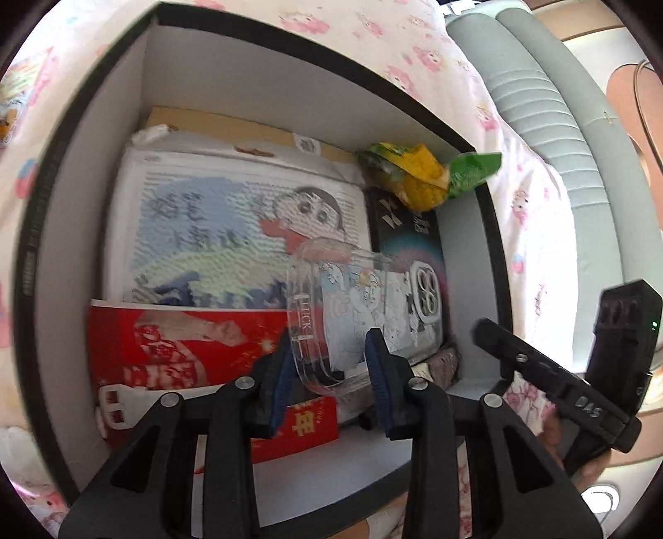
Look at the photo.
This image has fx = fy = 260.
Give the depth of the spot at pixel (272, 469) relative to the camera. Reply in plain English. The spot at pixel (272, 469) sits about 4.0 in away.
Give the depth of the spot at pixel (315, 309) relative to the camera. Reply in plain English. The spot at pixel (315, 309) sits about 4.7 in away.
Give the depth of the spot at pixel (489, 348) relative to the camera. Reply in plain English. The spot at pixel (489, 348) sits about 6.8 in away.
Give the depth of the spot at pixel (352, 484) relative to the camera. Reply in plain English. The spot at pixel (352, 484) sits about 3.5 in away.
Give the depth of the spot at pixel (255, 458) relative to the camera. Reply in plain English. The spot at pixel (255, 458) sits about 4.2 in away.
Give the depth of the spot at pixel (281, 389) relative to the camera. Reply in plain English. The spot at pixel (281, 389) sits about 3.2 in away.
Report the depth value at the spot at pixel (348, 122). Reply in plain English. Roughly 6.7 in from the viewpoint.
